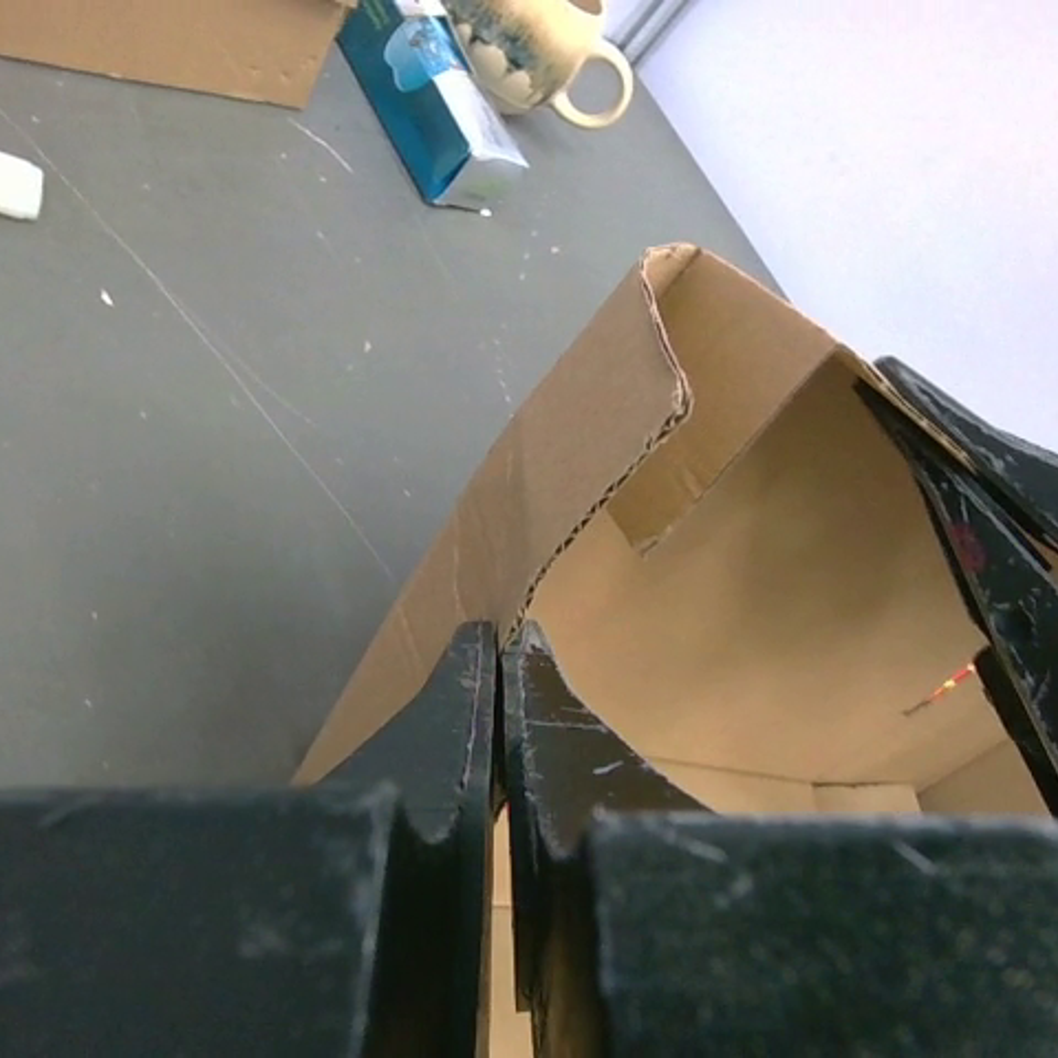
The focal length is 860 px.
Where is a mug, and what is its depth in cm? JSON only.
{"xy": [525, 49], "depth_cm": 52.0}
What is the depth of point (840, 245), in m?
0.76
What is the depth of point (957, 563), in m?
0.20
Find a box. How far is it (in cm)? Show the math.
Location: (463, 159)
Opposite edges: (384, 125), (470, 79)
Size in the image = √((470 - 384)² + (125 - 79)²) = 98 px
Physical size ≈ 5.4 cm
Distance from the camera = focal length × physical size / size in the image = 860 × 5.4 / 98 = 47.4 cm
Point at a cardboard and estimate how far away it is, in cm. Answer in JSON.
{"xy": [816, 594], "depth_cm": 28.1}
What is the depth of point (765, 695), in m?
0.32
